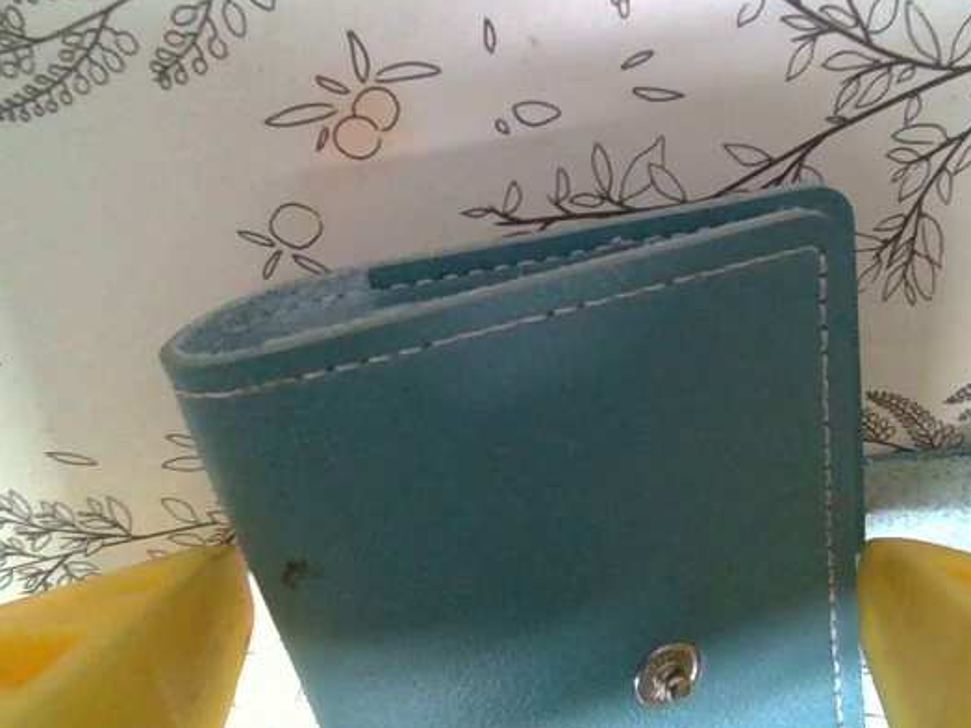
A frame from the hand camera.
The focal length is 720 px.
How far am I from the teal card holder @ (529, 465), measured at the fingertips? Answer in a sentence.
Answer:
The Euclidean distance from the gripper fingertips to the teal card holder @ (529, 465) is 27 mm.
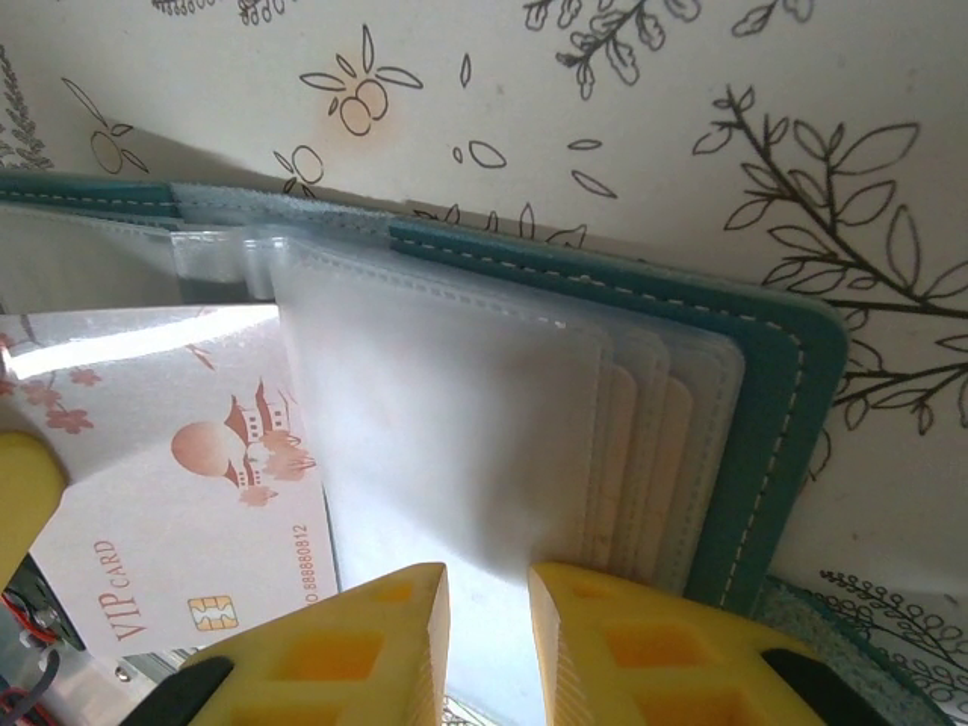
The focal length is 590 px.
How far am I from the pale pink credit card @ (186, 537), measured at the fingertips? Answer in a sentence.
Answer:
The Euclidean distance from the gripper fingertips to the pale pink credit card @ (186, 537) is 62 mm.
